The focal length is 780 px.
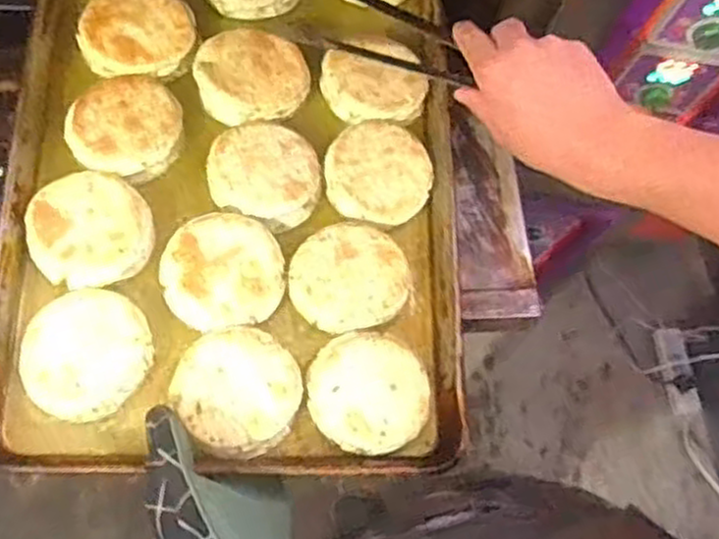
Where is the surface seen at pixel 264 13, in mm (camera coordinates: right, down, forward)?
(-95, -256, 780)

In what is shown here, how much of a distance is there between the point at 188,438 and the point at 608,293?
1173 mm

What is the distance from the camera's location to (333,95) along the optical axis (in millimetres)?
759

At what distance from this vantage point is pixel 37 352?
62.4 cm

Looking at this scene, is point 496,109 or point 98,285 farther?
point 98,285

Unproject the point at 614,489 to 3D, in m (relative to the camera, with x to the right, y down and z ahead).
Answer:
(0.509, 0.439, 1.569)

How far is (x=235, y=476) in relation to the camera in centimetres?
62.2

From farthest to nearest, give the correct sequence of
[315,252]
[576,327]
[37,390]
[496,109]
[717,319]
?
[576,327] → [717,319] → [315,252] → [37,390] → [496,109]

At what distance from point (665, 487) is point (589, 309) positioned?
37.3 cm

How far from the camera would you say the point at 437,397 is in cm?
68.3

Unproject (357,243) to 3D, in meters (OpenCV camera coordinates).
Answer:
(-0.002, -0.023, 0.692)

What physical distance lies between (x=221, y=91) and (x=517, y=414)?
1004 millimetres

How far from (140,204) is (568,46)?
37.5 cm

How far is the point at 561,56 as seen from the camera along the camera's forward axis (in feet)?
1.744

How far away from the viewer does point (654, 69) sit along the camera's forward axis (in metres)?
0.759

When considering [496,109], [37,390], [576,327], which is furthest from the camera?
[576,327]

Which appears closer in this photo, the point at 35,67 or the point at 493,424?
the point at 35,67

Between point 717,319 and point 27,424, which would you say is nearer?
point 27,424

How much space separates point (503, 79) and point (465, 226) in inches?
9.16

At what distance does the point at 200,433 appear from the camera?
2.054 feet

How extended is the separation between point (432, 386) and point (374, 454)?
8.3 centimetres

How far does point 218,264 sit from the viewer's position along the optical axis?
0.675 metres

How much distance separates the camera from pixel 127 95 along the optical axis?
0.706m
